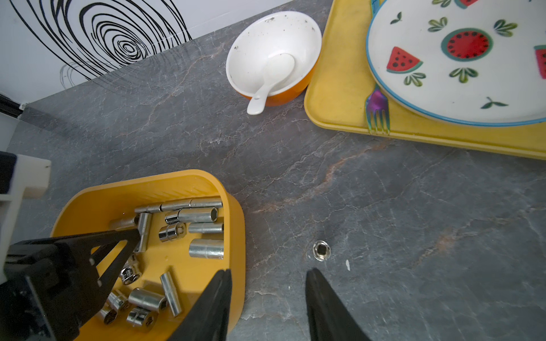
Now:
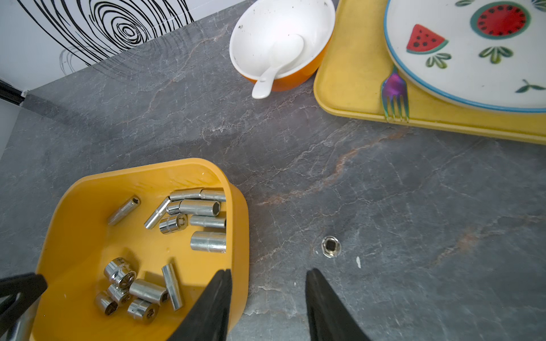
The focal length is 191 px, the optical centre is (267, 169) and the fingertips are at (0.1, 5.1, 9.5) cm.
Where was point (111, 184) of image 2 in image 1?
[111, 195]
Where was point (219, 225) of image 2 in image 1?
[217, 230]
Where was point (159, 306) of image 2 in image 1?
[157, 314]
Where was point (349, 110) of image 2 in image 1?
[337, 124]
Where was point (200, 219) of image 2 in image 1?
[199, 226]
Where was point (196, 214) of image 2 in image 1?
[194, 221]
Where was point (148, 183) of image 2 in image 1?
[147, 193]
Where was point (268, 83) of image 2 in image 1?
[261, 100]
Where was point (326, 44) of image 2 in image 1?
[315, 64]
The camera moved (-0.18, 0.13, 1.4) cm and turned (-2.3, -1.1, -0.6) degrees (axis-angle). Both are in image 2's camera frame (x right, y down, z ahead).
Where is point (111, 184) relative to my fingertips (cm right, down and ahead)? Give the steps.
In image 1: (111, 195)
Lens distortion: small
With the camera's turn undone = (111, 195) rotated by (2.3, 1.1, 0.6) degrees = (117, 185)
Shift in x = 117 - 111 = 6 px, too small to triangulate
Depth: about 23.7 cm
Right of the camera: about -19.3 cm
Down from the camera: about 1.7 cm
From the fingertips = (right, down, depth) - fingertips = (-19.3, 1.7, 23.7) - (0.1, 5.1, 9.5) = (-19.4, -3.4, 14.2) cm
Between the fingers? no
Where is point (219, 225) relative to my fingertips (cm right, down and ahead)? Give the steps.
In image 1: (217, 230)
Lens distortion: small
With the camera's turn undone = (217, 230) rotated by (2.3, 1.1, 0.6) degrees = (221, 221)
Shift in y = 221 - 225 = -4 px, too small to triangulate
Depth: about 21.5 cm
Right of the camera: about -5.3 cm
Down from the camera: about 5.8 cm
From the fingertips = (right, down, depth) - fingertips = (-5.3, 5.8, 21.5) - (0.1, 5.1, 9.5) = (-5.4, 0.7, 12.0) cm
Between the fingers? no
